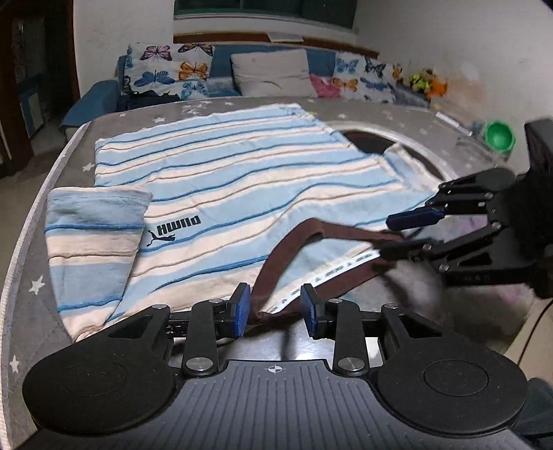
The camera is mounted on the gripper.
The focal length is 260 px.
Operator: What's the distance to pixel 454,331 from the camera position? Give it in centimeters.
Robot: About 18.9 centimeters.
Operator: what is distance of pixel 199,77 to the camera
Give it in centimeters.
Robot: Pixel 199,77 sits about 148.7 centimeters away.
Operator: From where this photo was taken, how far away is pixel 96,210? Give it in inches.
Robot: Approximately 6.5 inches.
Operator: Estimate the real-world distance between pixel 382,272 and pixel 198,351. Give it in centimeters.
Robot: Best guess: 21.2 centimeters.
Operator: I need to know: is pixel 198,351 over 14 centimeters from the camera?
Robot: Nope
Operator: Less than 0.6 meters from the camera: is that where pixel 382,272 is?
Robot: Yep
